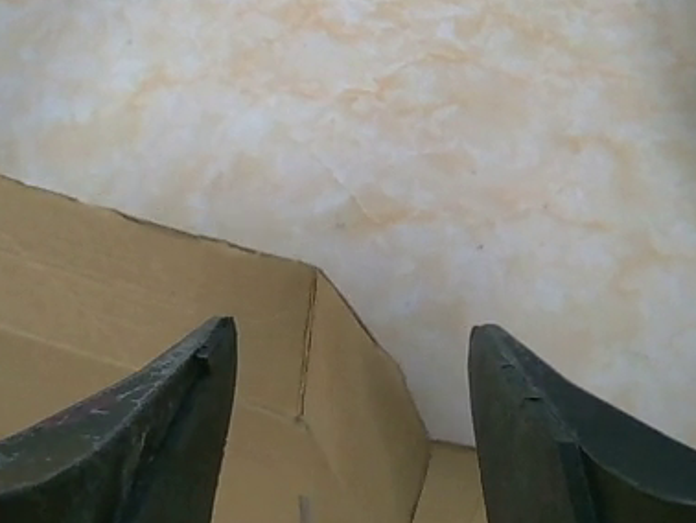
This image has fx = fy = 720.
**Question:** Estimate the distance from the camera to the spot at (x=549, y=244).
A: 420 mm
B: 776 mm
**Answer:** A: 420 mm

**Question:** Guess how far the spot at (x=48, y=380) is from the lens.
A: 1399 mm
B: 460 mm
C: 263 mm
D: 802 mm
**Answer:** C: 263 mm

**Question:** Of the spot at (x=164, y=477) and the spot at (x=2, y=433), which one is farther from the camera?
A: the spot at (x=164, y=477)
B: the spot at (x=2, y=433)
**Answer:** B: the spot at (x=2, y=433)

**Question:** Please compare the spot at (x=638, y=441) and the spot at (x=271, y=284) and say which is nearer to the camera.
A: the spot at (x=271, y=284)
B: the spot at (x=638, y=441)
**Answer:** B: the spot at (x=638, y=441)

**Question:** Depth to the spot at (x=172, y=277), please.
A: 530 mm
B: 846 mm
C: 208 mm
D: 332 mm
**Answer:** C: 208 mm

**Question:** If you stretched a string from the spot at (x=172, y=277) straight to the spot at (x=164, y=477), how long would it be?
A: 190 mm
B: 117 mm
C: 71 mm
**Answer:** B: 117 mm

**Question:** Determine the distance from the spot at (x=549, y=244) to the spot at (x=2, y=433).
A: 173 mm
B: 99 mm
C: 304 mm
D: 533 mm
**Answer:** C: 304 mm

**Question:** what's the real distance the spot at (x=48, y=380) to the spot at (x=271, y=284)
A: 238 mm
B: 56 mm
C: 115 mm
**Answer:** C: 115 mm

